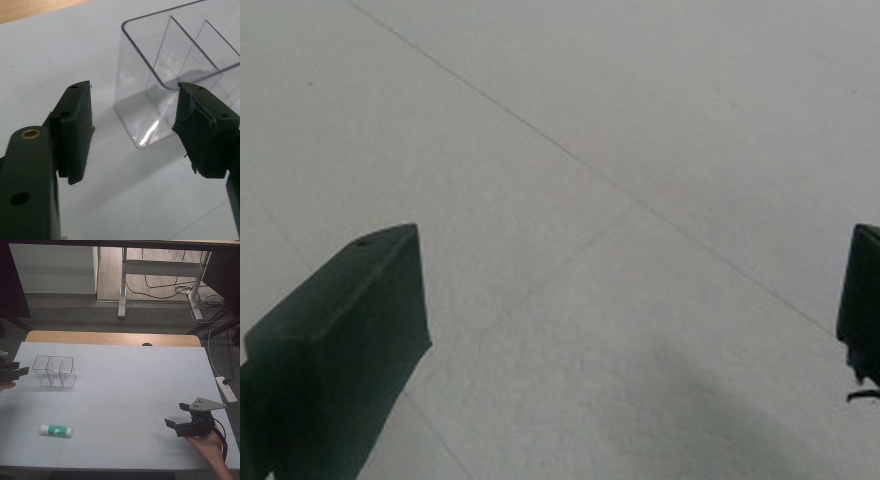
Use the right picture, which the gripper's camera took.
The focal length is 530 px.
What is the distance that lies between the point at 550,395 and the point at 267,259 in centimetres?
10.7

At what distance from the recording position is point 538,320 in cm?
15.7

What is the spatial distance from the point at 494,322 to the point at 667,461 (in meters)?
0.061

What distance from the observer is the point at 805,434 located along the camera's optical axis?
0.431 feet

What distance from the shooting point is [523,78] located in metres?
0.224

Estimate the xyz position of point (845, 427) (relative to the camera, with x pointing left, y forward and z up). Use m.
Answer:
(-0.072, 0.131, -0.047)

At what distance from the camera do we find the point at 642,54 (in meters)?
0.227

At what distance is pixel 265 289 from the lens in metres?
0.173

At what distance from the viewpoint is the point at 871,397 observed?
13.4 centimetres

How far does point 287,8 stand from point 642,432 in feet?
0.905

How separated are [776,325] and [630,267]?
0.046 m

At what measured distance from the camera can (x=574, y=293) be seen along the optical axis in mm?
161

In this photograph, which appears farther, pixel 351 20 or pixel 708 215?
pixel 351 20

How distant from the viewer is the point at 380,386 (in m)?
0.082

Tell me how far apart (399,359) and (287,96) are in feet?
0.624

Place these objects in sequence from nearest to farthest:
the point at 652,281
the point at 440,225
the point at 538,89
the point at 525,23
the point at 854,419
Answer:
the point at 854,419, the point at 652,281, the point at 440,225, the point at 538,89, the point at 525,23

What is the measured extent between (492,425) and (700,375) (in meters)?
0.057

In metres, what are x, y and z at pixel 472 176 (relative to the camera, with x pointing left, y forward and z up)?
(0.032, 0.194, 0.023)

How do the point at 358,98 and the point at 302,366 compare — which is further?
the point at 358,98

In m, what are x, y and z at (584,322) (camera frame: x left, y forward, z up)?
(-0.007, 0.155, -0.024)

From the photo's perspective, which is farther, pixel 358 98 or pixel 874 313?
pixel 358 98

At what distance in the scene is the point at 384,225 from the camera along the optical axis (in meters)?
0.183

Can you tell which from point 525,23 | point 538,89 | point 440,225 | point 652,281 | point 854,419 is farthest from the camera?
point 525,23
